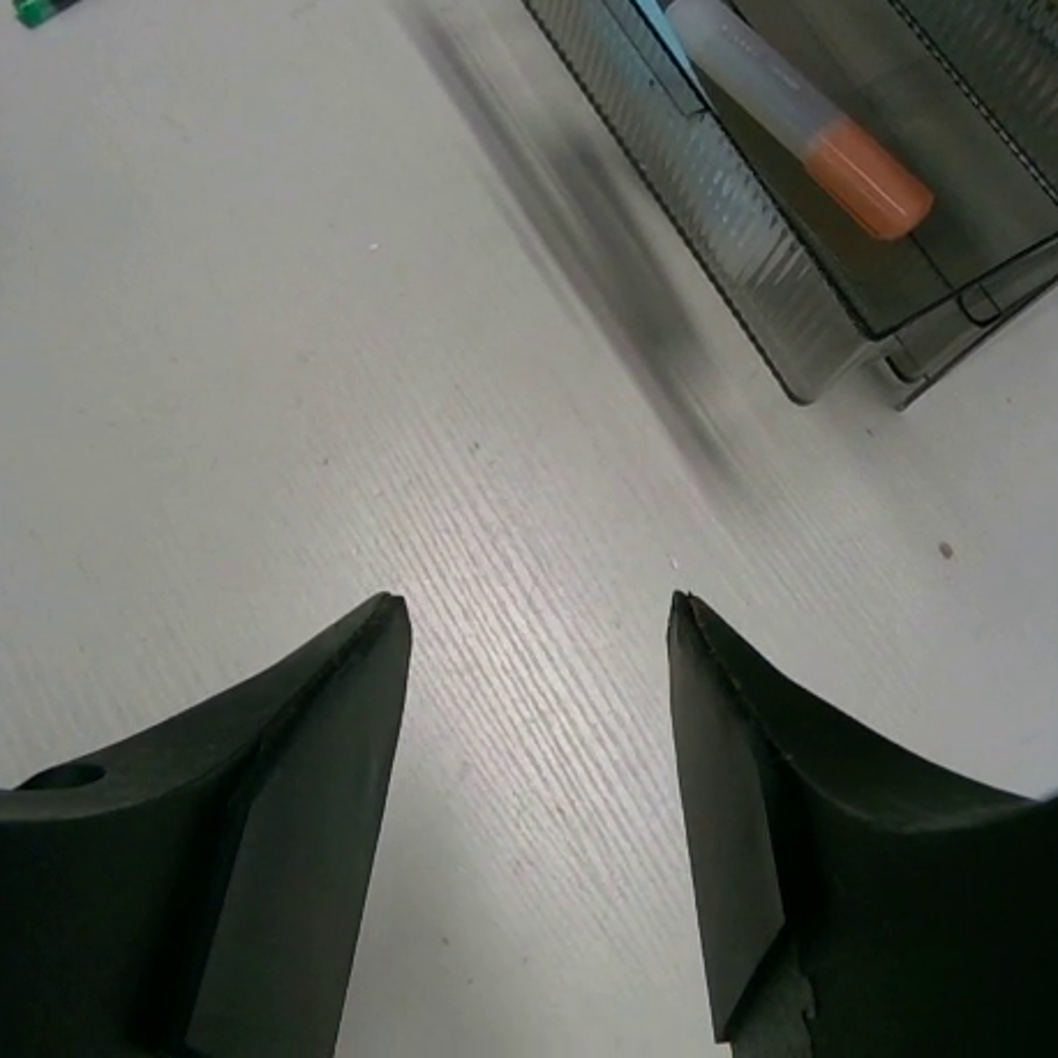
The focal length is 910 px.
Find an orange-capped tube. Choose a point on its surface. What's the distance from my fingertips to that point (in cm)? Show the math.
Where the fingertips would meet: pixel (537, 618), depth ≈ 14.9 cm
Orange-capped tube: pixel (844, 158), depth ≈ 31.1 cm
Forward = object depth - fingertip depth = 31.1 - 14.9 = 16.2 cm
Right of the fingertips ≈ 9.9 cm
Down from the fingertips ≈ -14.1 cm
Distance = sqrt(forward^2 + right^2 + down^2) = sqrt(16.2^2 + 9.9^2 + (-14.1)^2) = 23.6 cm
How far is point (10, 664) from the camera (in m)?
0.278
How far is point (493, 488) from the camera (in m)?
0.327
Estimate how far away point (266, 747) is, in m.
0.085
